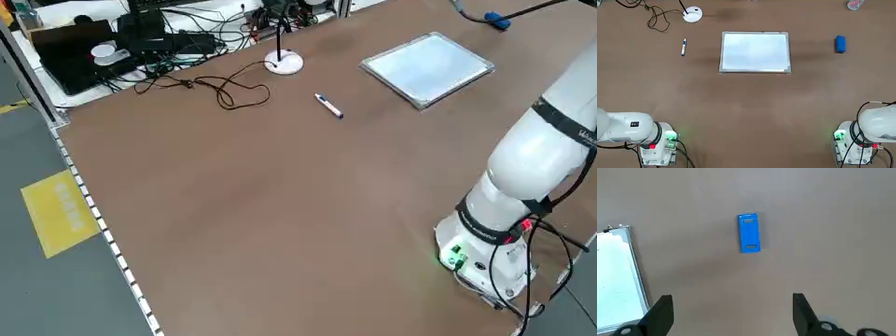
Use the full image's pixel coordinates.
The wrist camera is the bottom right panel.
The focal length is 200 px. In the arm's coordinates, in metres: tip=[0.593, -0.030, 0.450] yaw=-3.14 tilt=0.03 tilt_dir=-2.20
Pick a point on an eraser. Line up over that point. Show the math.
Eraser: pixel (749, 233)
Spot straight below the gripper: (740, 231)
Gap right in the image ≈ 0.023 m
Gap up in the image ≈ -0.008 m
Image right, in the arm's axes = (cos(yaw), sin(yaw)) = (cos(-3.14), sin(-3.14)) = (-1.000, -0.002)
Image up, in the arm's axes = (-sin(yaw), cos(yaw)) = (0.002, -1.000)
Move = gap right × image right + gap up × image up = 0.023 × (-1.000, -0.002) + (-0.008) × (0.002, -1.000) = (-0.023, 0.008) m
Goal = tip + move = (0.593, -0.030) + (-0.023, 0.008) = (0.570, -0.022) m
Distance to move = √((-0.023)² + 0.008²) = 0.024 m
Lined up before the move (within 0.02 m)? 0.024 ≥ 0.02, so no
